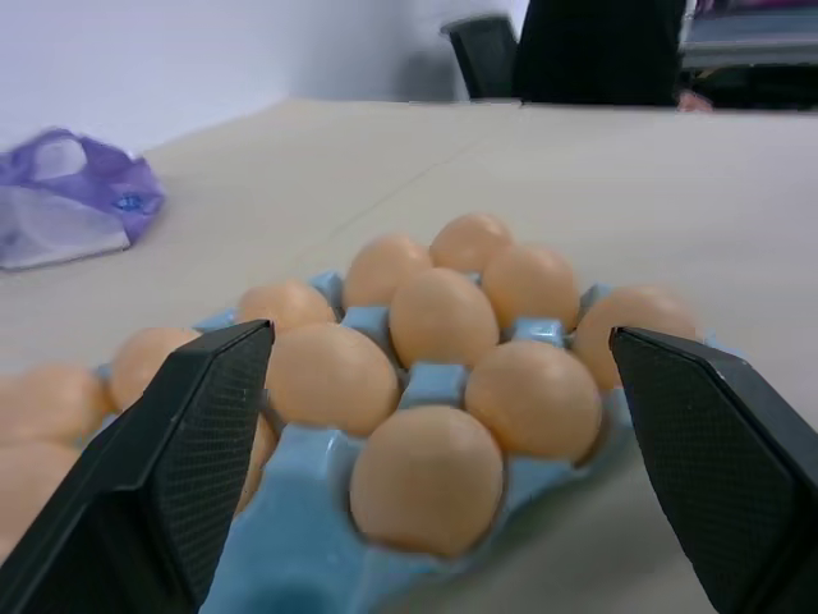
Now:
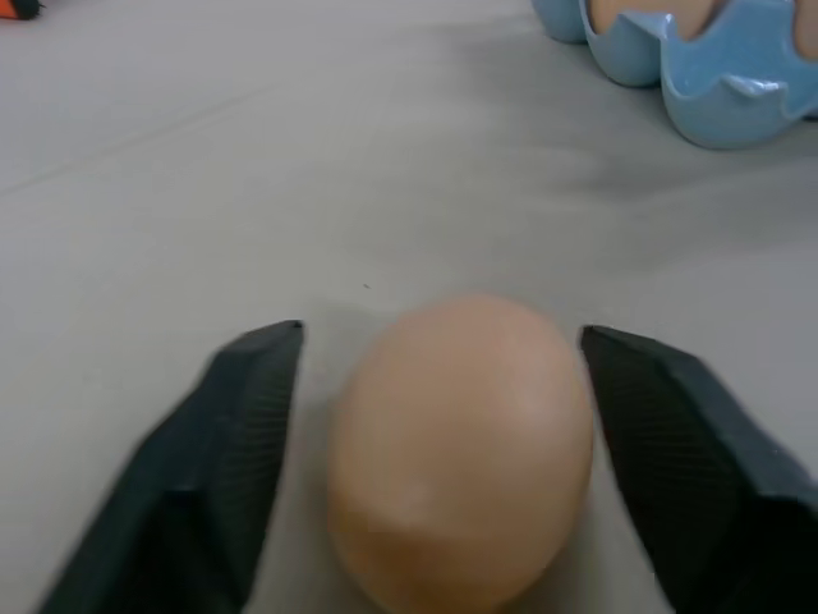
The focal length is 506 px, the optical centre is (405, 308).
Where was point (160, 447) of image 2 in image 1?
on the gripper
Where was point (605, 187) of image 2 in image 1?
out of view
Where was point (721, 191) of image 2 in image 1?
out of view
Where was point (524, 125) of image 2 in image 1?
out of view
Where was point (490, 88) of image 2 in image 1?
out of view
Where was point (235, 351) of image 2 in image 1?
on the gripper
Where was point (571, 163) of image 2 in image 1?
out of view
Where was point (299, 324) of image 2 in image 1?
on the gripper
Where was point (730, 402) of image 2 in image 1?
on the gripper
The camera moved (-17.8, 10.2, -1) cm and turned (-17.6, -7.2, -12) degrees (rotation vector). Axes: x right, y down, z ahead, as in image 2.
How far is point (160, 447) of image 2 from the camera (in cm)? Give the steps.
Same point in image 1: it moves with the camera, so can't triangulate
Depth ≈ 6.3 cm
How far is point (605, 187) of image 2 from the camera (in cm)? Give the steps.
Same point in image 1: out of view, so can't triangulate
Depth ≈ 15.7 cm
